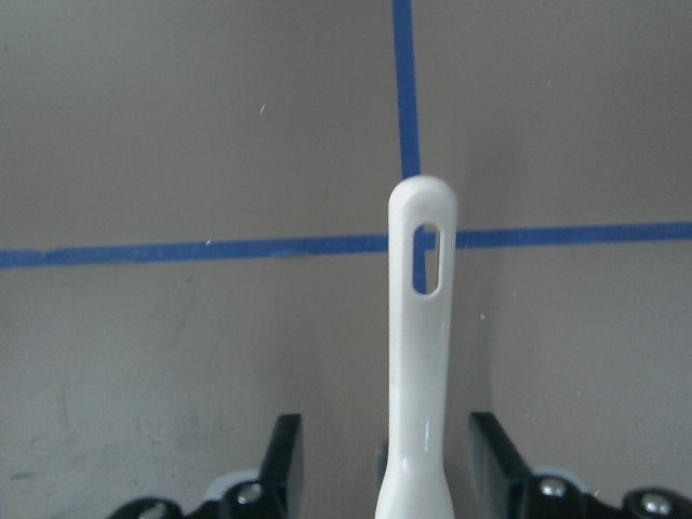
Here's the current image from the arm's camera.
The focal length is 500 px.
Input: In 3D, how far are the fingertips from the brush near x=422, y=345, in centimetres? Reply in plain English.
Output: From the fingertips, the distance to the brush near x=422, y=345 comes to 5.6 centimeters.
